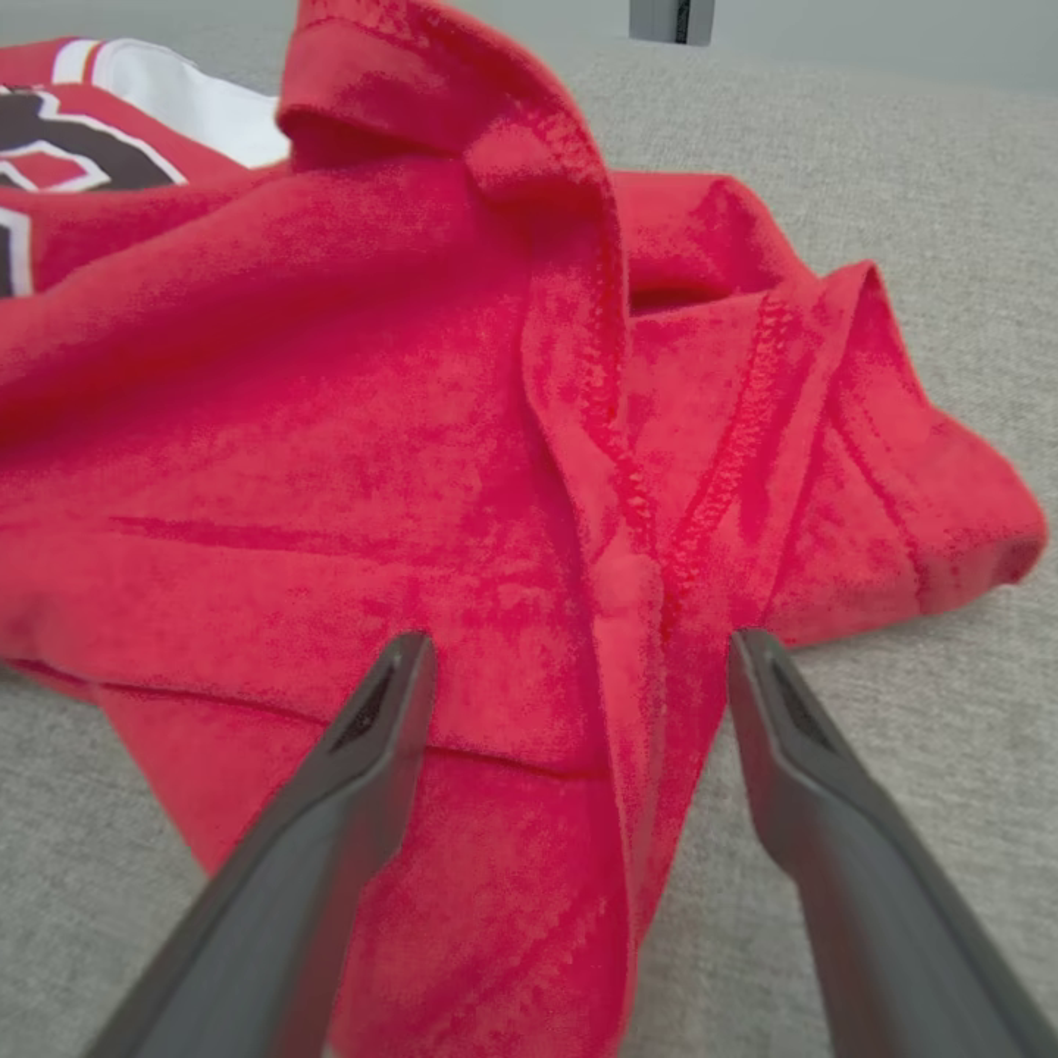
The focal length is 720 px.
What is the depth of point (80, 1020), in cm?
9.2
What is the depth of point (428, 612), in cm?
11.4
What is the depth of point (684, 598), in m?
0.114
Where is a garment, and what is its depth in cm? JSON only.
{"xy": [432, 379], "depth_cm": 12.4}
